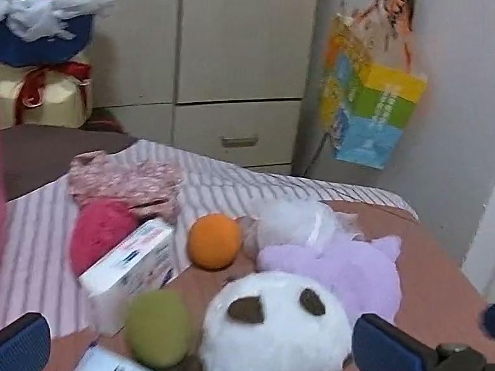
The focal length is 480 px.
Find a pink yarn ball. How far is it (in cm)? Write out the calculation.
Pixel: (100, 231)
Endpoints: (68, 250), (126, 203)
Apparent size = √((126 − 68)² + (250 − 203)²) = 75 px
Real size ≈ 5.2 cm
Depth = focal length × real size / apparent size = 480 × 5.2 / 75 = 33.3 cm
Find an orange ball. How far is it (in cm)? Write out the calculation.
Pixel: (215, 242)
Endpoints: (214, 213), (214, 271)
Apparent size = 271 − 213 = 58 px
Real size ≈ 4.3 cm
Depth = focal length × real size / apparent size = 480 × 4.3 / 58 = 35.6 cm
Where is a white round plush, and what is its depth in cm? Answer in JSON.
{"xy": [273, 336], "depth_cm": 23.2}
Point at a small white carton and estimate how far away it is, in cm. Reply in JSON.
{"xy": [132, 269], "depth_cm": 29.2}
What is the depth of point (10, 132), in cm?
55.6
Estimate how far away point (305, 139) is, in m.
1.280
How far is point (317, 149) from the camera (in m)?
1.220
